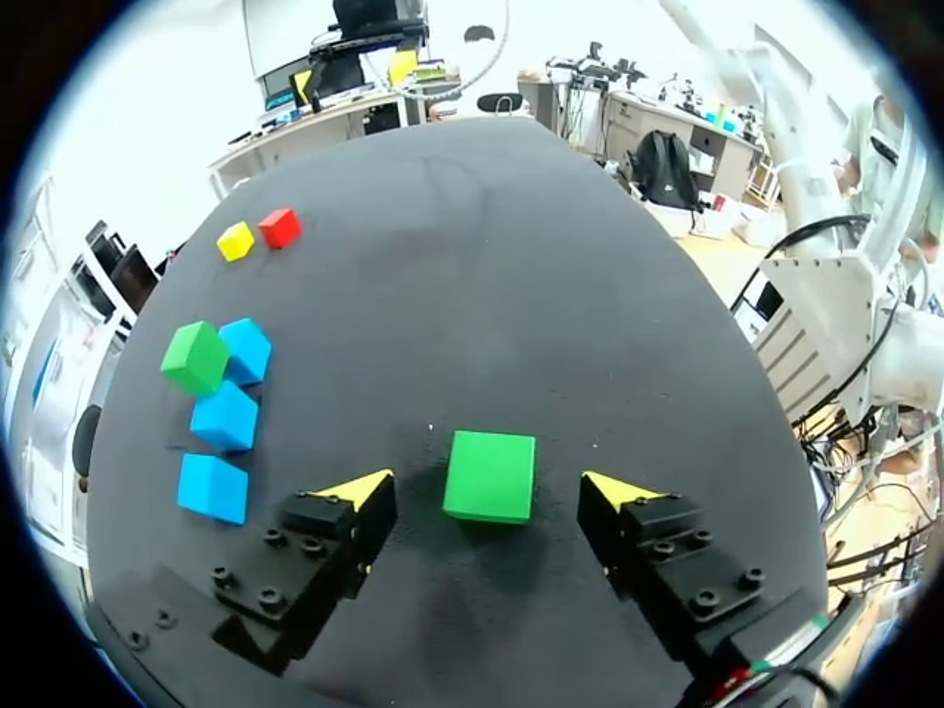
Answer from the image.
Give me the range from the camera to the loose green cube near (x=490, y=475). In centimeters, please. 10
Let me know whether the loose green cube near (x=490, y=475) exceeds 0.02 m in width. yes
